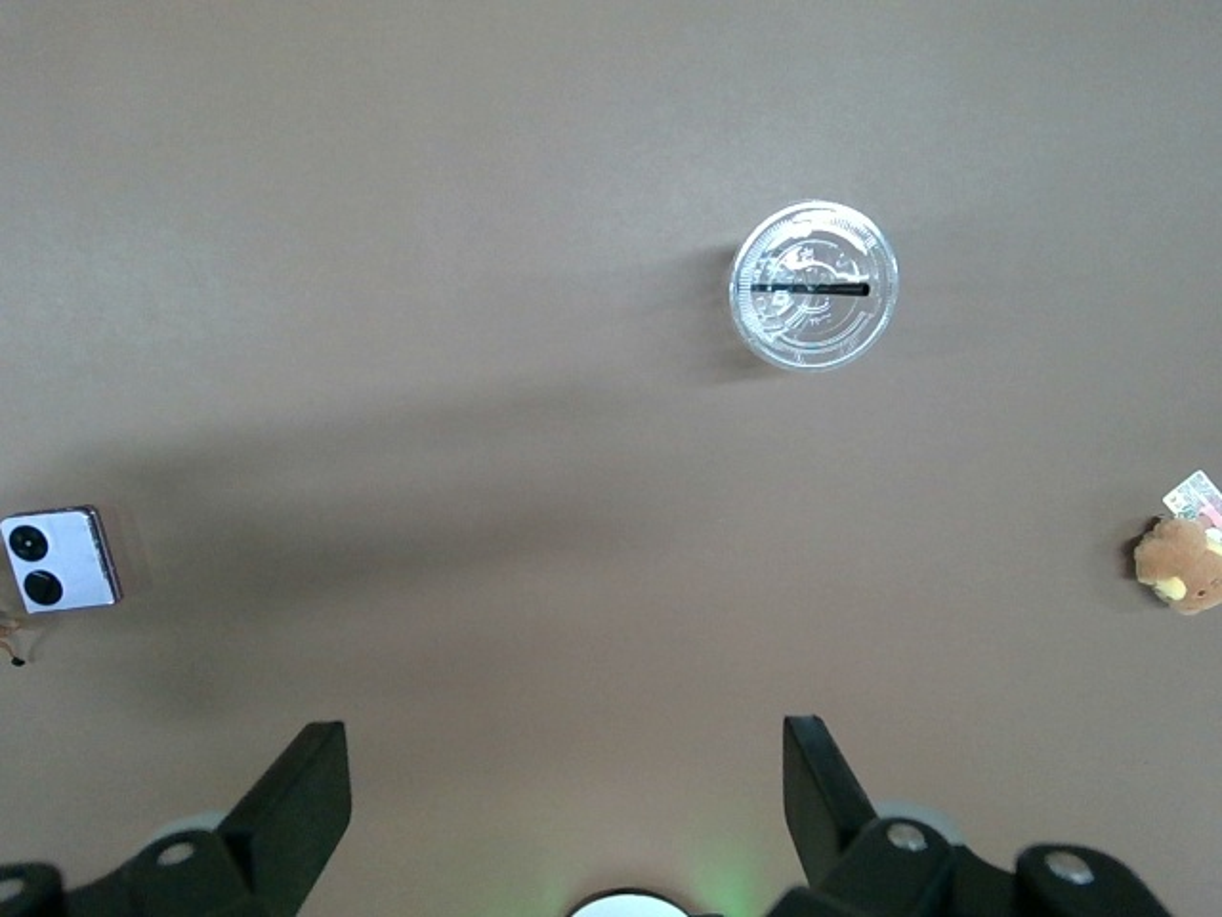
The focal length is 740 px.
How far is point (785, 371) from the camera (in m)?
0.579
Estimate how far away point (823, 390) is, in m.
0.582
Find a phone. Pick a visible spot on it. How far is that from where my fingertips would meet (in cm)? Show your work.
Where the fingertips would meet: pixel (567, 730), depth ~ 16.4 cm
Phone: pixel (60, 560), depth ~ 60.5 cm
Forward = object depth - fingertip depth = 60.5 - 16.4 = 44.1 cm
Right of the fingertips ~ -44.9 cm
Down from the fingertips ~ 2.2 cm
Total distance = sqrt(forward**2 + right**2 + down**2) = sqrt(44.1**2 + (-44.9)**2 + 2.2**2) = 63.0 cm
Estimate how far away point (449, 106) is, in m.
0.538
